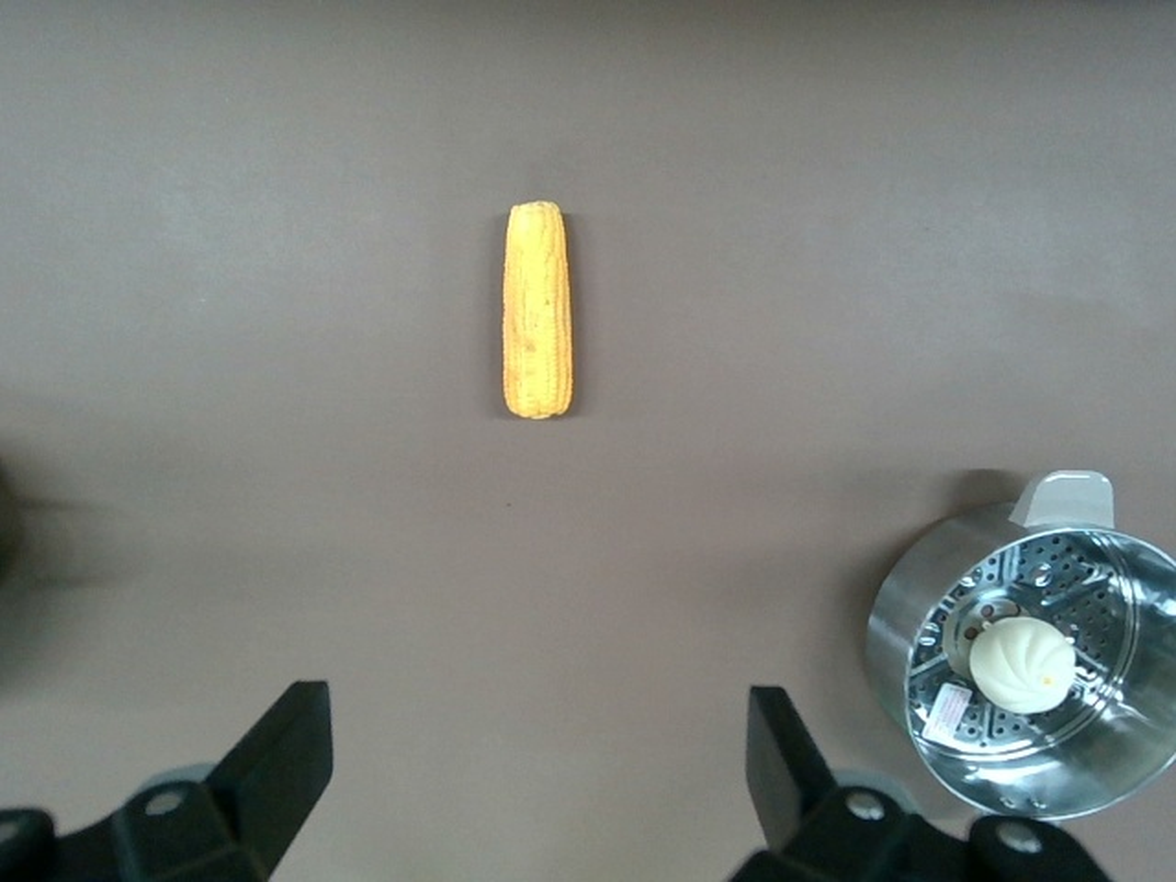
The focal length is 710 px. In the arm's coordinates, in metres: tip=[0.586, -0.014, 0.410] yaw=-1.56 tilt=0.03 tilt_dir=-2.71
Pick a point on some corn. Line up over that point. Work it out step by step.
Corn: pixel (537, 293)
Where the gripper would land: (567, 444)
Error right in the picture: about -0.019 m
Error up in the picture: about 0.116 m
Picture right, in the arm's axes = (cos(yaw), sin(yaw)) = (cos(-1.56), sin(-1.56)) = (0.011, -1.000)
Picture up, in the arm's axes = (-sin(yaw), cos(yaw)) = (1.000, 0.011)
Move = error right * picture right + error up * picture up = -0.019 * (0.011, -1.000) + 0.116 * (1.000, 0.011) = (0.116, 0.020) m
New position = tip + move = (0.586, -0.014) + (0.116, 0.020) = (0.702, 0.006) m
Length of the move = sqrt(0.116^2 + 0.020^2) = 0.118 m
Lined up already (within 0.02 m)? 0.118 >= 0.02, so no
